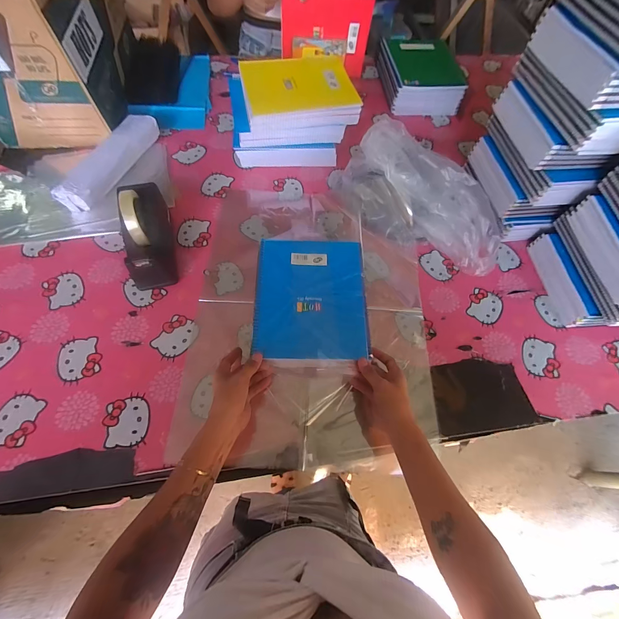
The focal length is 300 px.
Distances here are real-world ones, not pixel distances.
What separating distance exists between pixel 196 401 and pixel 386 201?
576 millimetres

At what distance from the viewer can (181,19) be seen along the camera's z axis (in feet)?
6.37

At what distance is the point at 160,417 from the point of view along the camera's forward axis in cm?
51.3

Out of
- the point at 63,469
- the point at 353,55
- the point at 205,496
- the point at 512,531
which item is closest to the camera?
the point at 205,496

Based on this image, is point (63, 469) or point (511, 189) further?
point (511, 189)

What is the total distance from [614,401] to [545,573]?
121.8cm

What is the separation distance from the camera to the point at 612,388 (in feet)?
1.93

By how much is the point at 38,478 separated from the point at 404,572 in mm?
1304

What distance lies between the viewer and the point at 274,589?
241 mm

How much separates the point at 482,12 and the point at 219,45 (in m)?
1.73

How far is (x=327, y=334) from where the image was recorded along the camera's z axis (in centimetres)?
52.7

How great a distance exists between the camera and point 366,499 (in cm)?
125.5

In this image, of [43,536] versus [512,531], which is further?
[512,531]

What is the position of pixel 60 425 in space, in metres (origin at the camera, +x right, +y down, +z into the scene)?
(-0.415, 0.194, 0.495)

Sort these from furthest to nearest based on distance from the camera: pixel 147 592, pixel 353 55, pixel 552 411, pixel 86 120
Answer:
pixel 353 55 > pixel 86 120 > pixel 552 411 > pixel 147 592

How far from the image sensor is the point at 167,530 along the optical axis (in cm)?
34.8

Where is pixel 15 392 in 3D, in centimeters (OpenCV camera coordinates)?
(-50.9, 14.3, 51.5)

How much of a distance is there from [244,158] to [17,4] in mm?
460

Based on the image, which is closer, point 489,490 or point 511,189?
point 511,189

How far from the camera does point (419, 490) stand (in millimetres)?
408

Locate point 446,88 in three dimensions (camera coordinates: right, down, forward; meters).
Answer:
(0.408, -0.656, 0.884)

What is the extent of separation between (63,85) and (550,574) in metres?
2.31

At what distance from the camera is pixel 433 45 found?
3.254 ft
